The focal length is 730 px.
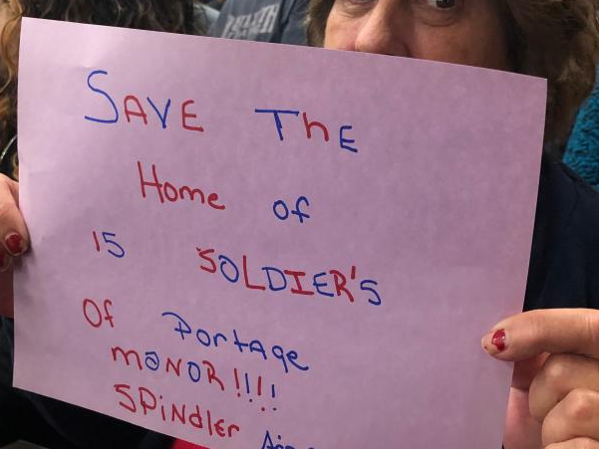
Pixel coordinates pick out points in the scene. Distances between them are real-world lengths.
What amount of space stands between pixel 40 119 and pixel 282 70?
240mm

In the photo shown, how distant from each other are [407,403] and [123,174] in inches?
12.0

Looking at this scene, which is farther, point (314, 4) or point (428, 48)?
point (314, 4)

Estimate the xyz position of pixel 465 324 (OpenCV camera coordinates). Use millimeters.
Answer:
(123, 73, 546)

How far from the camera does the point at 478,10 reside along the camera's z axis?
781 mm

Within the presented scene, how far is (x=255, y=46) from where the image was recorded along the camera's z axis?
21.9 inches

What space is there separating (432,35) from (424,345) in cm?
35

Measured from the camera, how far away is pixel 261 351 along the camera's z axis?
0.62 m

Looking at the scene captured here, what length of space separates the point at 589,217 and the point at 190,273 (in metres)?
0.43

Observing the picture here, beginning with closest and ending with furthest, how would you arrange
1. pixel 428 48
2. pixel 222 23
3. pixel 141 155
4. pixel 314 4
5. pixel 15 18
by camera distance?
pixel 141 155
pixel 428 48
pixel 314 4
pixel 15 18
pixel 222 23

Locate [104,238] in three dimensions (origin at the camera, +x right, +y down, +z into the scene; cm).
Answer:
(-18, 1, 65)

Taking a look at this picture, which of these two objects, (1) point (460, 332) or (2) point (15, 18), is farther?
(2) point (15, 18)

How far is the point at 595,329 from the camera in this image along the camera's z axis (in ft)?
1.64

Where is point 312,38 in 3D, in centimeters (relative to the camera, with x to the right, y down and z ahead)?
(2, -25, 99)

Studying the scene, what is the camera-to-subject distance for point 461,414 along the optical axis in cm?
56

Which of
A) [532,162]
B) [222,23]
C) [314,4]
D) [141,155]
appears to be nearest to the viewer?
[532,162]

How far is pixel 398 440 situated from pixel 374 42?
0.40 meters

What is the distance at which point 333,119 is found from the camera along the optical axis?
1.81ft

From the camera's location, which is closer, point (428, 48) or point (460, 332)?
point (460, 332)

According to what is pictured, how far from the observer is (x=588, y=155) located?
1.78 m

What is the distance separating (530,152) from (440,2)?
0.31 metres

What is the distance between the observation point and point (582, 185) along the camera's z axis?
2.74ft

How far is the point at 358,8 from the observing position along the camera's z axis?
809 mm
